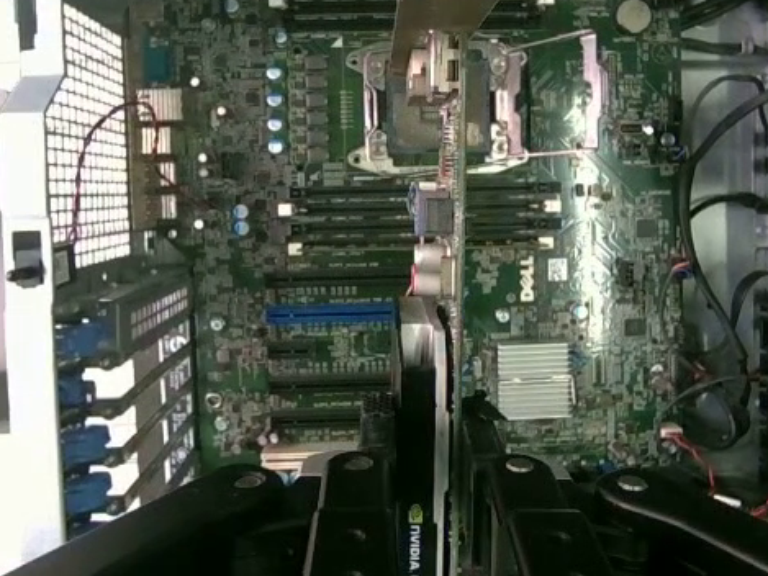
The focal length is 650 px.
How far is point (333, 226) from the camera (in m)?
0.367
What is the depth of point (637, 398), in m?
0.379
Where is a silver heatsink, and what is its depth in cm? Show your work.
Location: (539, 378)
Edge pixels: (536, 342), (536, 419)
Size in the image = 419 - 342 = 77 px
Real size ≈ 4.5 cm
Depth = focal length * real size / size in the image = 650 * 4.5 / 77 = 38.0 cm
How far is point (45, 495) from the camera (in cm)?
22.0
